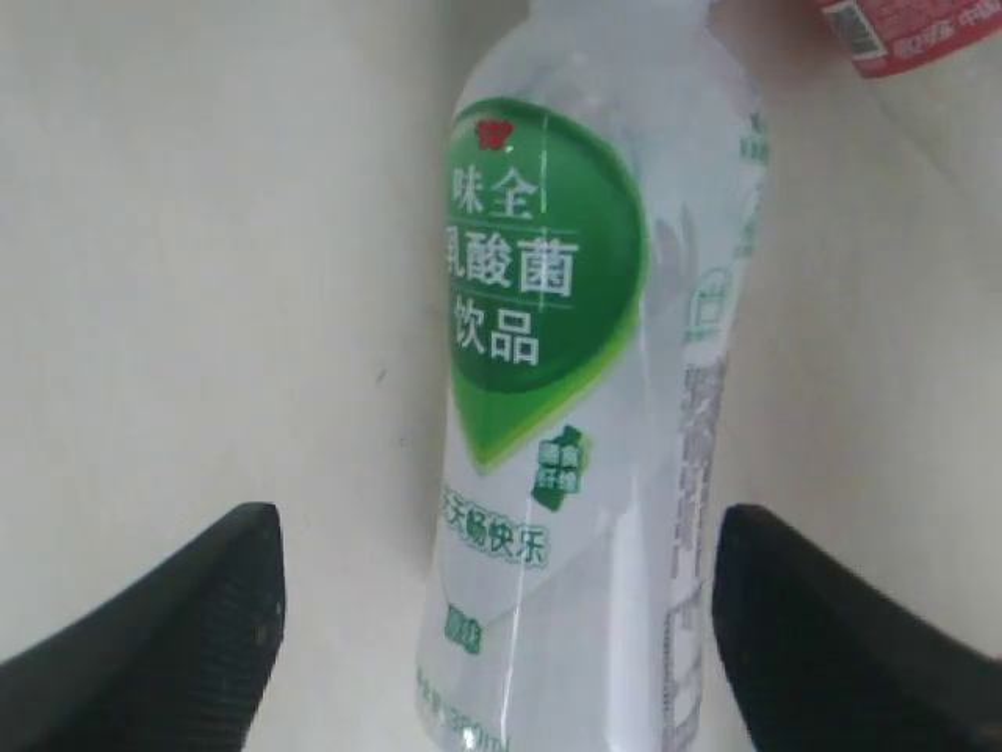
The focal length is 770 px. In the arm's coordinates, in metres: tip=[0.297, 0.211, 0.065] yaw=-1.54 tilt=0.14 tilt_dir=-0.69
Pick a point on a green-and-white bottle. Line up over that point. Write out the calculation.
Green-and-white bottle: pixel (580, 378)
Where the gripper would land: (481, 481)
Offset right in the image ≈ 0.017 m
Offset up in the image ≈ 0.022 m
Image right, in the arm's axes = (cos(yaw), sin(yaw)) = (cos(-1.54), sin(-1.54)) = (0.031, -1.000)
Image up, in the arm's axes = (-sin(yaw), cos(yaw)) = (1.000, 0.031)
Move = offset right * image right + offset up * image up = 0.017 * (0.031, -1.000) + 0.022 * (1.000, 0.031) = (0.023, -0.016) m
New position = tip + move = (0.297, 0.211) + (0.023, -0.016) = (0.320, 0.195) m
Length of the move = sqrt(0.023^2 + (-0.016)^2) = 0.028 m
Lined up to begin with (within 0.02 m)? 0.028 >= 0.02, so no
